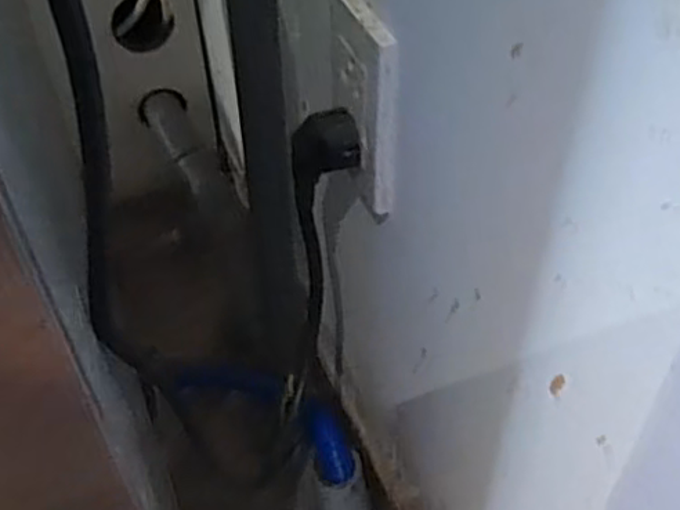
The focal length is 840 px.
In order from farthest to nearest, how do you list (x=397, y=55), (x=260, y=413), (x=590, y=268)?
(x=260, y=413)
(x=397, y=55)
(x=590, y=268)

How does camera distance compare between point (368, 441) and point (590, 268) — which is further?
point (368, 441)

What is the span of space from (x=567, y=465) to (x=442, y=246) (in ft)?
0.428

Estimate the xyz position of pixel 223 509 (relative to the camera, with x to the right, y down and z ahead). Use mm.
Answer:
(-104, 227, 747)

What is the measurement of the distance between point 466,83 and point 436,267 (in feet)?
0.425

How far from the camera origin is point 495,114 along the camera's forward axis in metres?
0.347

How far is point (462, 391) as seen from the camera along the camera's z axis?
0.487 m

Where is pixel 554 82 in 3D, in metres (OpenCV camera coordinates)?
(0.078, -0.063, 0.301)

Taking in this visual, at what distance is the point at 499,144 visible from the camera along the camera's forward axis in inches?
13.85

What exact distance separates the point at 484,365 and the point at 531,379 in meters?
0.054

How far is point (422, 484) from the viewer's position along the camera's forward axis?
0.633 m

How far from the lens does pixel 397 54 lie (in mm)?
423

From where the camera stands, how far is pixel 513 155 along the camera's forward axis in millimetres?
344

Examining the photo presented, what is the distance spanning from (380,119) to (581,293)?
174 mm

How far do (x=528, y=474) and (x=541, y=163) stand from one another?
18.2 centimetres

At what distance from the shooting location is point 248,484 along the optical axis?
0.761m

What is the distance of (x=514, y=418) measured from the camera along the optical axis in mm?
424

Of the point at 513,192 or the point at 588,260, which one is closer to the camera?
the point at 588,260

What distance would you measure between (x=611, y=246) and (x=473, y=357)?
6.74 inches

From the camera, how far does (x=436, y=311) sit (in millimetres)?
485

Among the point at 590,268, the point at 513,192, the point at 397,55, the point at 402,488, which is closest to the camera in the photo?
the point at 590,268

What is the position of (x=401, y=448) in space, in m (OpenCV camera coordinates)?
(0.049, 0.155, 0.663)

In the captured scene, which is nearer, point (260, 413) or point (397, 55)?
point (397, 55)
